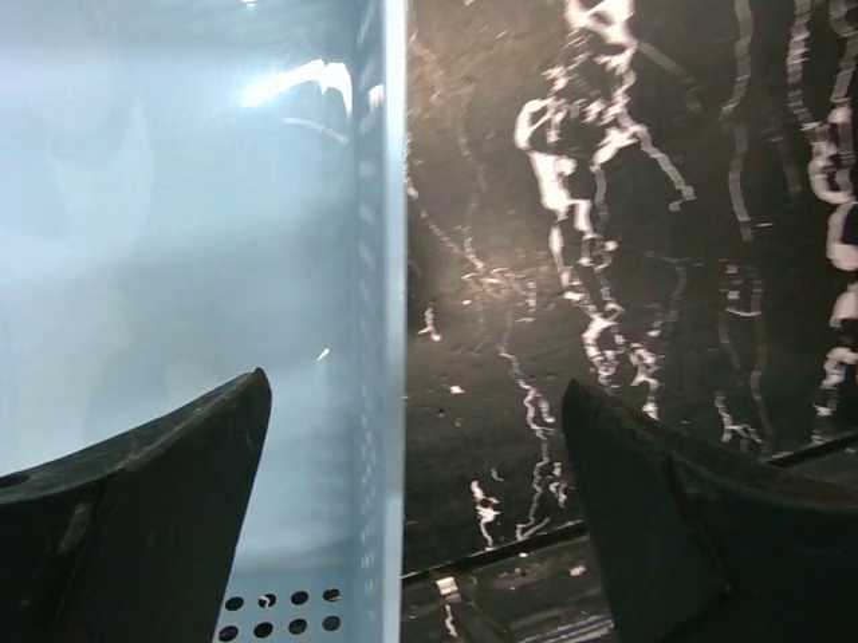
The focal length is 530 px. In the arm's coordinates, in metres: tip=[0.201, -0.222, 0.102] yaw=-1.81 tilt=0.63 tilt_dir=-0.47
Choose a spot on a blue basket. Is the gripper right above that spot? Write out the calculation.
Blue basket: at (204, 217)
Going straight down, the gripper lands at: (409, 382)
Offset right in the image ≈ -0.073 m
Offset up in the image ≈ 0.044 m
Image right, in the arm's axes = (cos(yaw), sin(yaw)) = (cos(-1.81), sin(-1.81)) = (-0.237, -0.972)
Image up, in the arm's axes = (-sin(yaw), cos(yaw)) = (0.972, -0.237)
Move = offset right * image right + offset up * image up = -0.073 * (-0.237, -0.972) + 0.044 * (0.972, -0.237) = (0.060, 0.061) m
New position = tip + move = (0.201, -0.222) + (0.060, 0.061) = (0.261, -0.161) m
Distance to move = sqrt(0.060^2 + 0.061^2) = 0.086 m
Lined up (within 0.02 m)? 0.086 >= 0.02, so no
